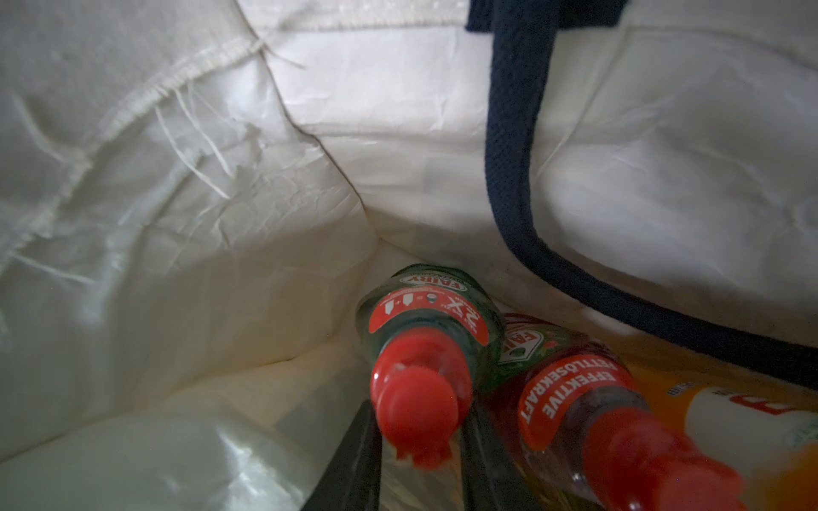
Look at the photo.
(1) Distance between end-effector fingertips and the red cap at 401,386? Report lengths in mm.
Solution: ~28 mm
(2) Is the red-capped bottle at 580,432 within 40 mm of the gripper's line of approach? Yes or no?
Solution: no
(3) In order to align with the bag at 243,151, should the arm translate left or right?
Solution: left
(4) How far off is the bag from whoever took this picture? Report lengths in mm.
Solution: ~87 mm
